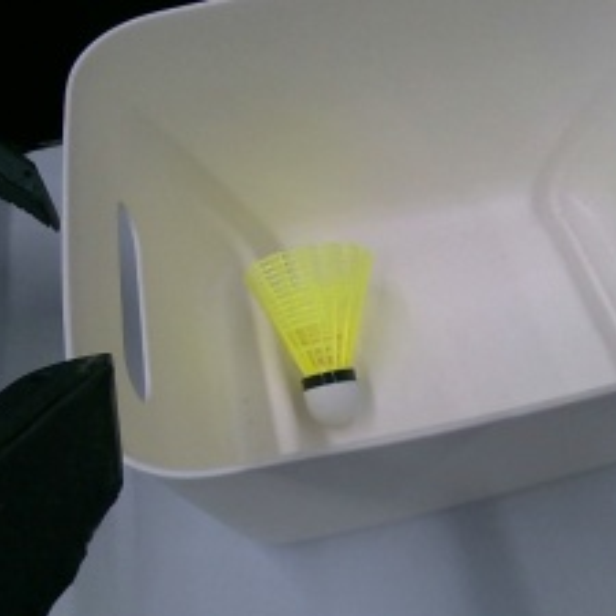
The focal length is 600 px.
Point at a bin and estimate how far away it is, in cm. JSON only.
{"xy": [483, 176], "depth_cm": 34.1}
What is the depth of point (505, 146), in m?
0.328
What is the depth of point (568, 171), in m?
0.341
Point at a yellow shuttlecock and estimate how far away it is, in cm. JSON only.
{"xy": [318, 321], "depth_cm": 29.2}
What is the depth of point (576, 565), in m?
0.263
